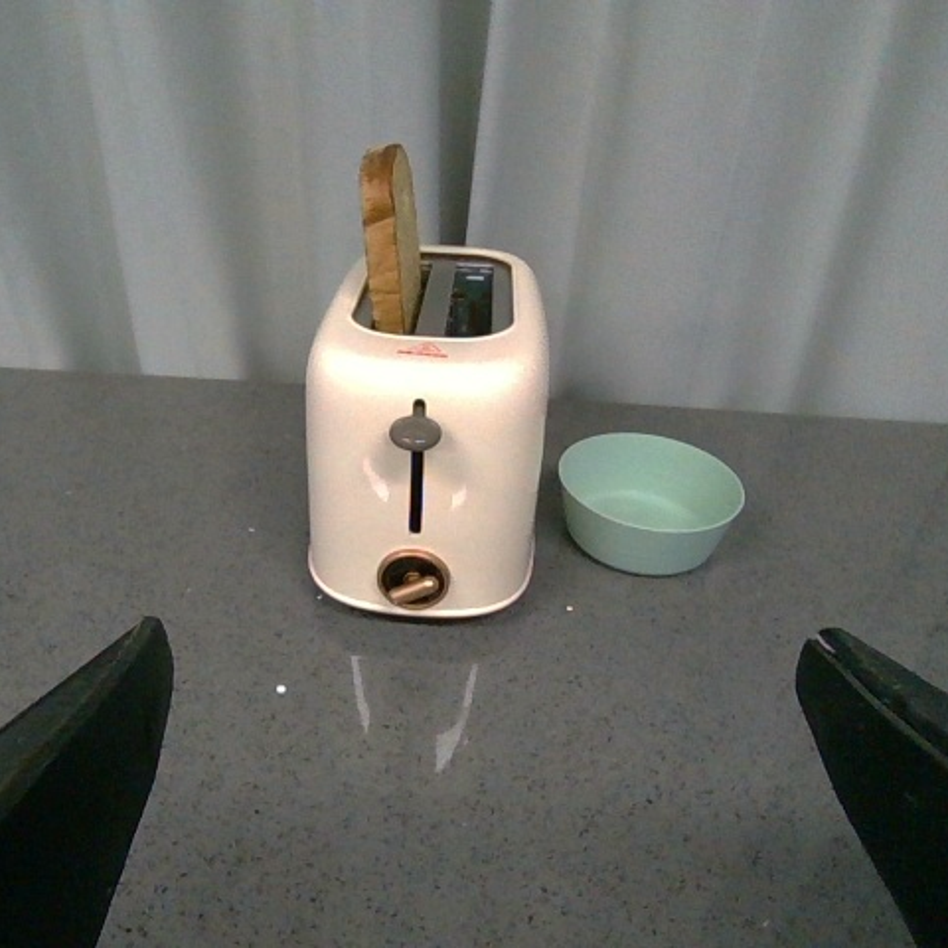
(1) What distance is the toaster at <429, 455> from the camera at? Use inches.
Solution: I'd say 15.0 in.
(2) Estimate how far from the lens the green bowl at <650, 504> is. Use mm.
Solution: Around 563 mm.
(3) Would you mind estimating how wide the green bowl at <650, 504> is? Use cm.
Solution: I'd put it at 11.3 cm.
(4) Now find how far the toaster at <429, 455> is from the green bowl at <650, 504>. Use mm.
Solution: 246 mm or so.
